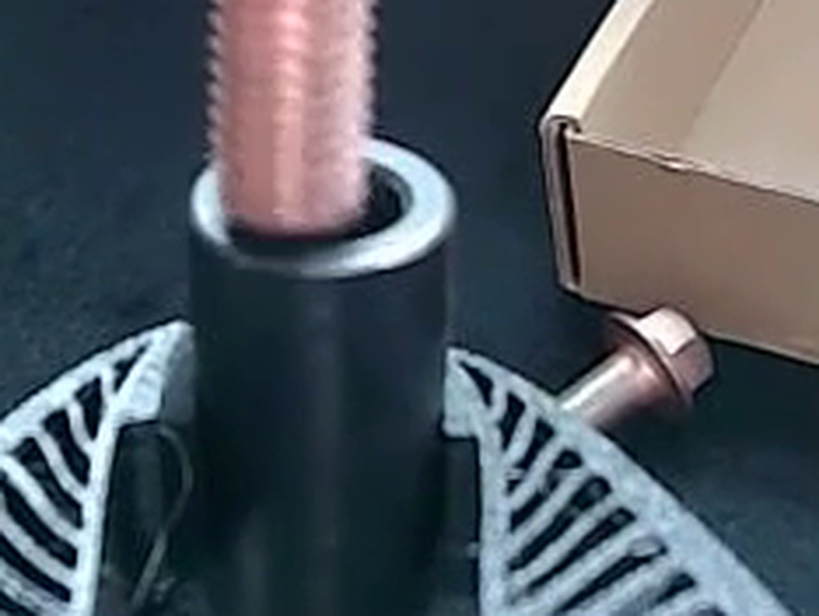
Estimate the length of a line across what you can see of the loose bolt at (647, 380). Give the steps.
Physical span ≈ 1.4 cm
Endpoints: (609, 354), (684, 405)
Span in pixels = √((684 - 609)² + (405 - 354)²) = 91 px
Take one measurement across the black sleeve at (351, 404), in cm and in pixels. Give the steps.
Physical span ≈ 1.9 cm
Endpoints: (198, 397), (443, 409)
Span in pixels = √((443 - 198)² + (409 - 397)²) = 245 px
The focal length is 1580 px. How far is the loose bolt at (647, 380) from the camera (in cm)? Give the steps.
Depth = focal length · physical span / span in pixels = 1580 · 1.4 / 91 = 24.3 cm
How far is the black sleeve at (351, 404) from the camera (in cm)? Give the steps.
Depth = focal length · physical span / span in pixels = 1580 · 1.9 / 245 = 12.3 cm
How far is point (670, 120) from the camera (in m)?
0.292
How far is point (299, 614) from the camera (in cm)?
12.3
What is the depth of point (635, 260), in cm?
26.2
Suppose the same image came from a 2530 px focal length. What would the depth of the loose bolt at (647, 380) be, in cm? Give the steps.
Depth = focal length · physical span / span in pixels = 2530 · 1.4 / 91 = 38.9 cm
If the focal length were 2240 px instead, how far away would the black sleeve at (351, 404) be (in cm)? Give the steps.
Depth = focal length · physical span / span in pixels = 2240 · 1.9 / 245 = 17.4 cm
